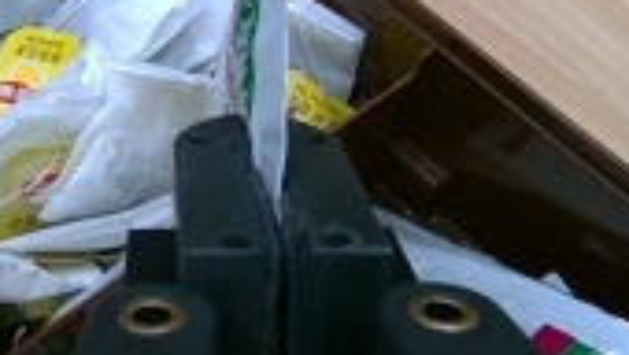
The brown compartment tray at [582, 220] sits 19 cm from the camera.
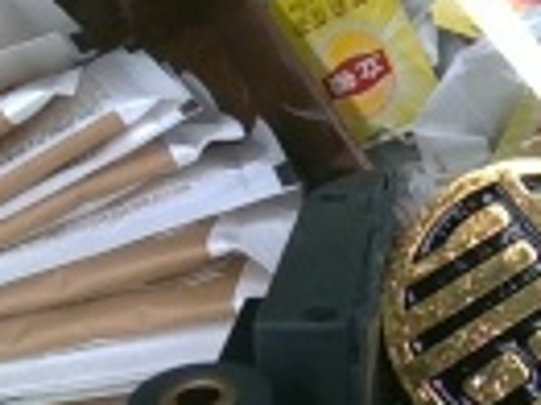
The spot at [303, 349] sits 7 cm from the camera.
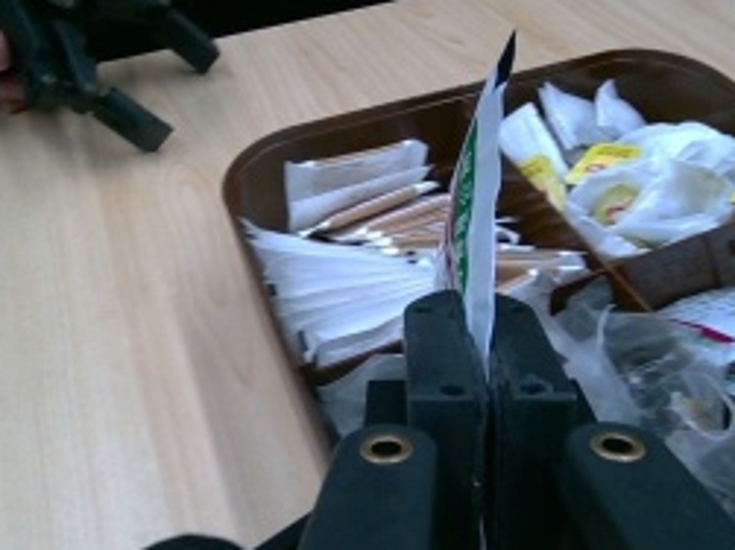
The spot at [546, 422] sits 8 cm from the camera.
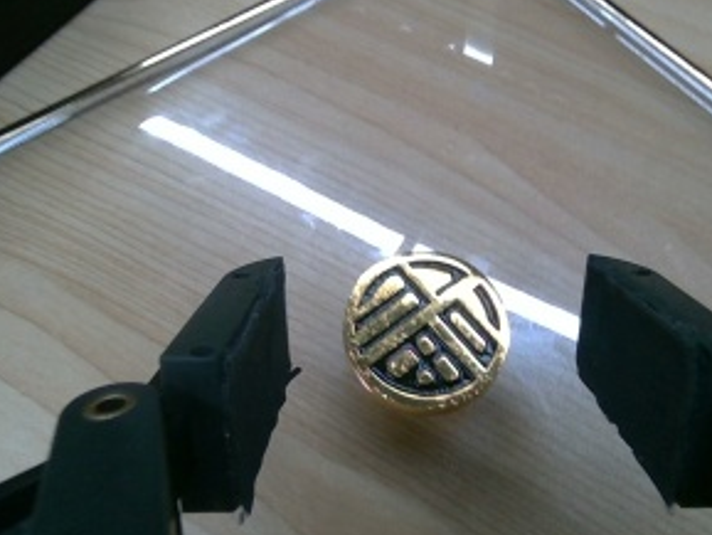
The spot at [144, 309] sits 14 cm from the camera.
